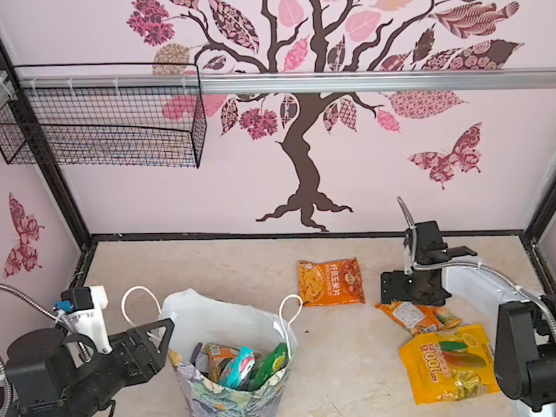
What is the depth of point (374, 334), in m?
1.04
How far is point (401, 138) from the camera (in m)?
1.08
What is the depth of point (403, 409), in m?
0.94
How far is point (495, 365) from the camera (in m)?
0.65
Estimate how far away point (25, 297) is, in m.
0.55
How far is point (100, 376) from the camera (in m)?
0.57
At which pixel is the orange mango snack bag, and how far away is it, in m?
(219, 355), 0.905 m
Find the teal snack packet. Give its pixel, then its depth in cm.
(242, 372), 73.9 cm
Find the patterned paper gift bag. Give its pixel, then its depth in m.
(232, 364), 0.738 m
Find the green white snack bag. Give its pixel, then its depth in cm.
(277, 359), 77.2 cm
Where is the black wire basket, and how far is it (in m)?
(77, 129), 1.227 m
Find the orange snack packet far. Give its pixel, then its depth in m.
(337, 282), 1.108 m
